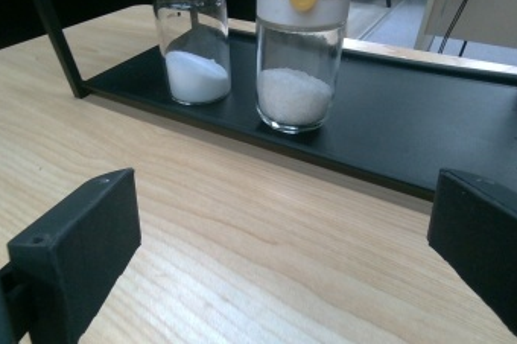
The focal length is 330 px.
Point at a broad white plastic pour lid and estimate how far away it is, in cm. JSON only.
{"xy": [304, 3], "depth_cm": 17.8}
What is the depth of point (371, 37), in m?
2.235
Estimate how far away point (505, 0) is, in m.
1.144
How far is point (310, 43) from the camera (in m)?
0.204
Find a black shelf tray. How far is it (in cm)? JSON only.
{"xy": [426, 117], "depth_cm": 26.8}
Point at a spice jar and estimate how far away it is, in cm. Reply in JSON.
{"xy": [190, 12], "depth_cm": 24.4}
